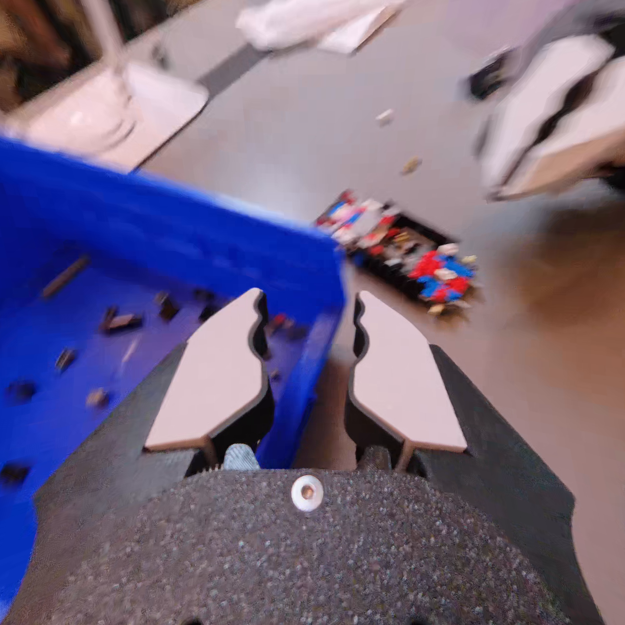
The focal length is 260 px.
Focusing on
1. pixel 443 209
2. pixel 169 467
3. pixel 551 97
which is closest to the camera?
pixel 169 467

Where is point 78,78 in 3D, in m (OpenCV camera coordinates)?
(-0.324, -0.324, 0.364)

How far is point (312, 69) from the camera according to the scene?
0.354 metres

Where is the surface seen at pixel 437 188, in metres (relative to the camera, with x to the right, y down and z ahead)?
(0.128, -0.127, 0.269)

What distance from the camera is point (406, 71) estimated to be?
0.344 m

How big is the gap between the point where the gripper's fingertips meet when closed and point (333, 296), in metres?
0.028

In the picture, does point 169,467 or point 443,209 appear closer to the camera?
point 169,467

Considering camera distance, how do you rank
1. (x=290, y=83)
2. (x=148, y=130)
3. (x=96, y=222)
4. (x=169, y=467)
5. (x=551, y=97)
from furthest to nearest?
(x=290, y=83) > (x=148, y=130) > (x=96, y=222) > (x=551, y=97) > (x=169, y=467)

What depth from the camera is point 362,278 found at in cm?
23.4

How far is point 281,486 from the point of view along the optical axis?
50 millimetres

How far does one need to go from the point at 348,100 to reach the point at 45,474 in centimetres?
46.4

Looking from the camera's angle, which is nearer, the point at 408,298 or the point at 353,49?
the point at 408,298

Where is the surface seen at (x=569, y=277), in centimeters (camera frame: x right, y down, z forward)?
(22.2, -3.0, 22.6)

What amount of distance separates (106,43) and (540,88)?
0.429m

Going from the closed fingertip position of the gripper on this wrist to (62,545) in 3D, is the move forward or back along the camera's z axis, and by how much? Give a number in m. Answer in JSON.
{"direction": "back", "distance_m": 0.098}

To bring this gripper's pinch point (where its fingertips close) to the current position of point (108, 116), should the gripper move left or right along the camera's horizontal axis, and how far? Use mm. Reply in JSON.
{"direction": "left", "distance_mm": 244}

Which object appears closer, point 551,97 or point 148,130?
point 551,97

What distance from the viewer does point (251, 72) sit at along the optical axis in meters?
0.357

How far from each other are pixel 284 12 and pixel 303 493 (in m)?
0.581

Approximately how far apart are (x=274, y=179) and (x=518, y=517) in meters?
0.306

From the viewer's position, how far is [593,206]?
0.253m

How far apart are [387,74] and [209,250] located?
1.177ft

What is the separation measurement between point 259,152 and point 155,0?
291.4cm

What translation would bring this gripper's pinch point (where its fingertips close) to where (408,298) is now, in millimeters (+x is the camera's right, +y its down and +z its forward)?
(82, -2, 80)

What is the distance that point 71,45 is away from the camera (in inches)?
50.59

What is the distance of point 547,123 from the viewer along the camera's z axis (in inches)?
5.54

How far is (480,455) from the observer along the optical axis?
0.060 meters
